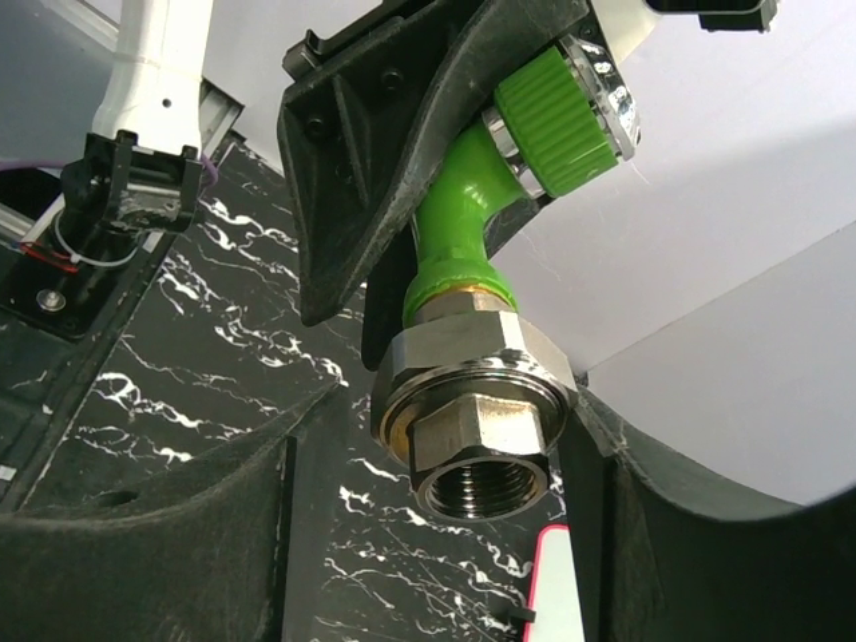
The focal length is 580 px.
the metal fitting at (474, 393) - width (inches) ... 1.5
